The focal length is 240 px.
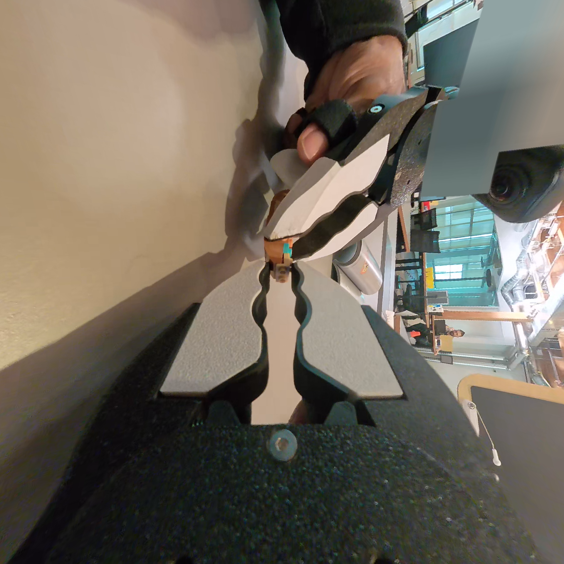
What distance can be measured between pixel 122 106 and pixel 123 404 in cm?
12.6

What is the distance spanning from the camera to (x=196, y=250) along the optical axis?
138 mm

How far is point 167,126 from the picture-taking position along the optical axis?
12.7cm

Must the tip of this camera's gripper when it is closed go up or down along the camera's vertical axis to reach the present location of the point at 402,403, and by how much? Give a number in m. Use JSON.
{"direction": "down", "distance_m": 0.041}

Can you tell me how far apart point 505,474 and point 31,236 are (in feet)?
2.206

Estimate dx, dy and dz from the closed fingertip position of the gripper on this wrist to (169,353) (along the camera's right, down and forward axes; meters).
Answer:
(-0.035, 0.032, -0.070)

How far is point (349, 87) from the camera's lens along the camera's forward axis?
0.516ft

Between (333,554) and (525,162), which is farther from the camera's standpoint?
(525,162)

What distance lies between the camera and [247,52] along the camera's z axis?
0.609 feet

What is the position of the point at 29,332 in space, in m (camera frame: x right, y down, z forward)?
(-0.086, 0.017, 0.081)

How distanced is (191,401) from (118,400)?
0.74 inches

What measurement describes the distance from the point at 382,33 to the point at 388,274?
582 millimetres

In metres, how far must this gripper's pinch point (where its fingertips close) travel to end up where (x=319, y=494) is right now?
0.112

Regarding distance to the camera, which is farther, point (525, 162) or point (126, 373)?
point (525, 162)

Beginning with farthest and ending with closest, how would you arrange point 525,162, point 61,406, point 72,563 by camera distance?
point 525,162, point 61,406, point 72,563

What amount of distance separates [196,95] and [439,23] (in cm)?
627.0

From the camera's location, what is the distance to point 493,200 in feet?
0.500

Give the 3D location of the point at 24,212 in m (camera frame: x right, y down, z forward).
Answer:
(-0.088, -0.024, 0.081)

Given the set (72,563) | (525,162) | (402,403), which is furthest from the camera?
(525,162)

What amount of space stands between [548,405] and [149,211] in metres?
0.713

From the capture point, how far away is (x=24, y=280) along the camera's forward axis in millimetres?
80

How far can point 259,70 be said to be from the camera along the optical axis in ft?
0.649

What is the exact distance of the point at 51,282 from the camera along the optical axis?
0.086m

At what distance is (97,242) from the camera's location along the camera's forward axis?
98 millimetres

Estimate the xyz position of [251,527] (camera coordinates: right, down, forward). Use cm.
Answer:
(-0.5, 4.1, 4.0)

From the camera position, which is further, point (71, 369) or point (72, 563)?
point (71, 369)

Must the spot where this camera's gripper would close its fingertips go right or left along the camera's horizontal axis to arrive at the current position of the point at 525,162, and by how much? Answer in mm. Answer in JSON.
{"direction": "right", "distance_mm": 133}
